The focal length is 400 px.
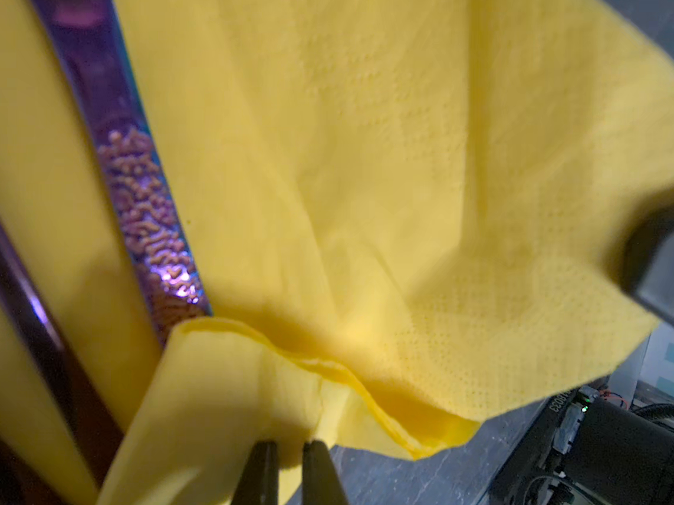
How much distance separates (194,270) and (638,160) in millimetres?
79

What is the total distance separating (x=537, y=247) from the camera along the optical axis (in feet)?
0.266

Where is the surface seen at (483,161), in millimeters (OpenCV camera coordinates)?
(27, -16, 78)

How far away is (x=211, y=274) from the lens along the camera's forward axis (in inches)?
3.10

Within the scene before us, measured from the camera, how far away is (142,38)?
5.7cm

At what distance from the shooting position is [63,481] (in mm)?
72

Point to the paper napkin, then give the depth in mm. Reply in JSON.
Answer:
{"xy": [388, 144], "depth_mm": 77}

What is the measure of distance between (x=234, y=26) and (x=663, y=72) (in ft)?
0.217

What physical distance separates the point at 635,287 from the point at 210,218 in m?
0.079

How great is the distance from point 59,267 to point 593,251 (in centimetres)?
9.5

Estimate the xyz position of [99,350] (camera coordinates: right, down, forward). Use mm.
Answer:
(-45, 17, 70)

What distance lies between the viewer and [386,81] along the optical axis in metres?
0.072

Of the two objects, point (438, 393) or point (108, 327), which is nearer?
point (108, 327)

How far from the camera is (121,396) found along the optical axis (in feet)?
0.249

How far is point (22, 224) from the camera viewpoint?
55 mm

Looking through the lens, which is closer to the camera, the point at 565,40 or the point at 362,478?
the point at 565,40

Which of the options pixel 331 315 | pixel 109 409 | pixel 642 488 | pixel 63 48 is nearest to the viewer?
pixel 63 48

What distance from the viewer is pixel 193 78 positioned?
6.4cm
